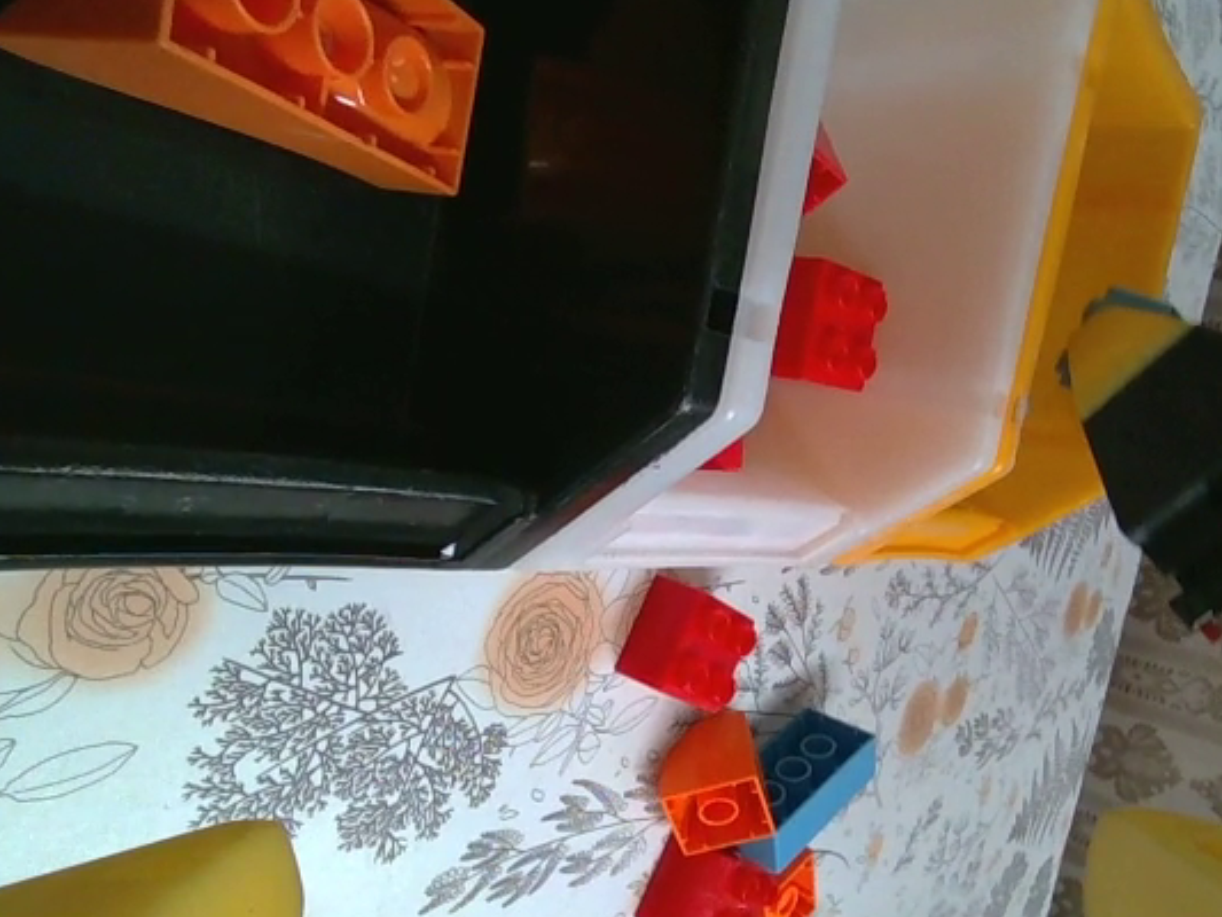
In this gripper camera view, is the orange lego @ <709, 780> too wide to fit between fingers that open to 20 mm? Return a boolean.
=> True
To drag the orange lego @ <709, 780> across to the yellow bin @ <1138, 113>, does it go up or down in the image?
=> Up.
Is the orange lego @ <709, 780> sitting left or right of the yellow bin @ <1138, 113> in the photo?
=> Left.
